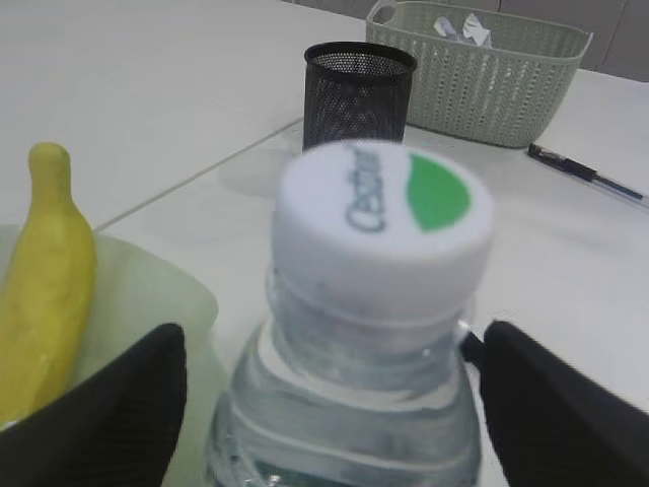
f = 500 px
The distance between the camera and pixel x=232, y=260 comes out to twelve inches.
The distance between the lens and pixel x=125, y=171 is sixteen inches.
Relative to pixel x=26, y=360, pixel x=414, y=100 is further back by twelve inches.
